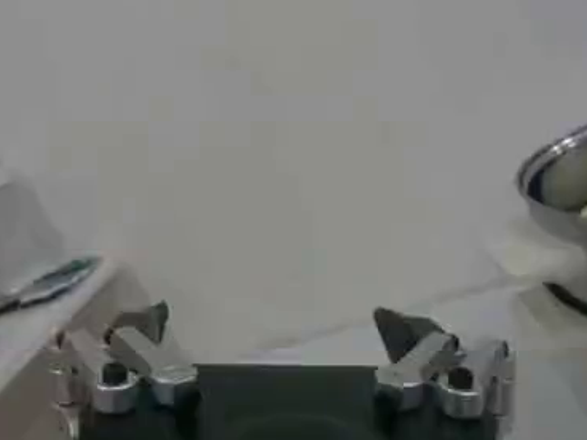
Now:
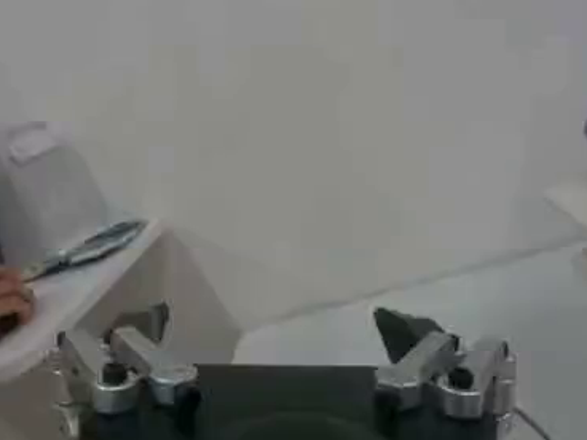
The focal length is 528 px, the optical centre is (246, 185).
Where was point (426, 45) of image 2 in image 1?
[375, 89]
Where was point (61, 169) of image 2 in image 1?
[13, 206]
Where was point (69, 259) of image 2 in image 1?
[18, 299]
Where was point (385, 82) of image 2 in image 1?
[336, 124]
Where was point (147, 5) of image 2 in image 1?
[103, 45]
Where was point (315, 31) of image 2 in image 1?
[268, 73]
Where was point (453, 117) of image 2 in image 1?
[401, 158]
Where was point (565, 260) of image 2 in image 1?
[509, 298]
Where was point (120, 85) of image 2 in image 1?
[75, 122]
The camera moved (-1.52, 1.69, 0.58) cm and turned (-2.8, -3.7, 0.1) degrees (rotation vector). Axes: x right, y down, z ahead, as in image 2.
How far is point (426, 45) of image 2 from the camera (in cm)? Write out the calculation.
Match in image 1: (375, 89)
Lens distortion: small
With the camera's turn undone = (375, 89) rotated by (2.8, 3.7, -0.1) degrees = (413, 60)
Disparity in y = 60 - 45 = 15 px
Pixels from centre = 60 - 185 = -125 px
Depth = (focal length × move down - pixels from centre × move ahead) / disparity = (528 × 1.69 - (-125) × 0.58) / 15 = (892.32 - (-72.5)) / 15 = 964.82 / 15 = 64.3 cm
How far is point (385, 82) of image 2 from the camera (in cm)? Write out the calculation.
Match in image 1: (336, 124)
Lens distortion: small
With the camera's turn undone = (336, 124) rotated by (2.8, 3.7, -0.1) degrees = (372, 96)
Disparity in y = 96 - 82 = 14 px
Pixels from centre = 96 - 185 = -89 px
Depth = (focal length × move down - pixels from centre × move ahead) / disparity = (528 × 1.69 - (-89) × 0.58) / 14 = (892.32 - (-51.62)) / 14 = 943.94 / 14 = 67.4 cm
